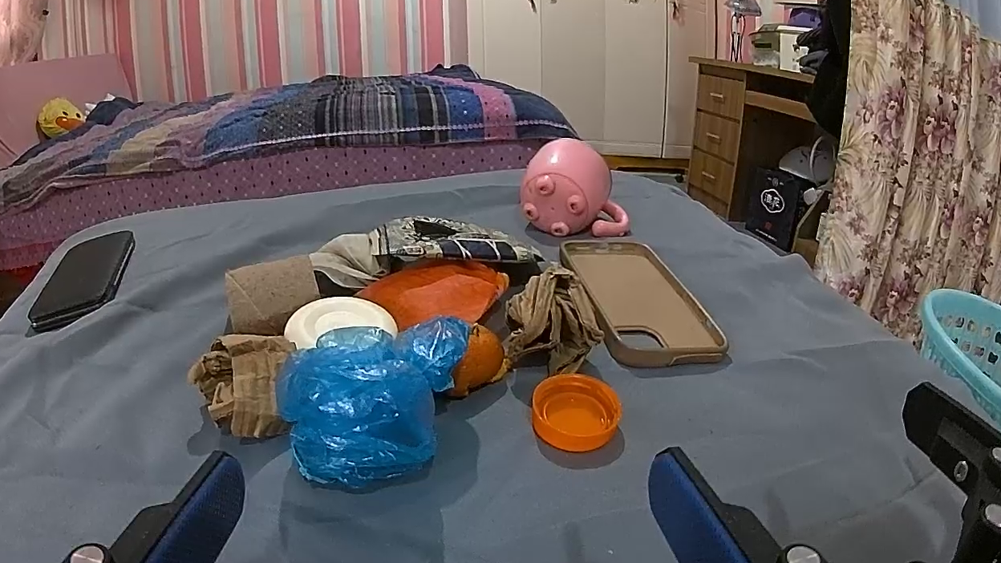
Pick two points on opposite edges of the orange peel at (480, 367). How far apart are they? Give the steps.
True size ≈ 3.1 cm
Edges: (471, 391), (495, 334)
Apparent size = sqrt((495 - 471)^2 + (391 - 334)^2) = 62 px
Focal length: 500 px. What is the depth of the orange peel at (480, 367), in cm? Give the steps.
Distance from the camera = focal length * true size / apparent size = 500 * 3.1 / 62 = 25.0 cm
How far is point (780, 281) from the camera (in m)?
0.33
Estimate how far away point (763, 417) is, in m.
0.21
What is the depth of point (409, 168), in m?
1.25
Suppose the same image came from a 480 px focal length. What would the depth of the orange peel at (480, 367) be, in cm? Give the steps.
Distance from the camera = focal length * true size / apparent size = 480 * 3.1 / 62 = 24.0 cm
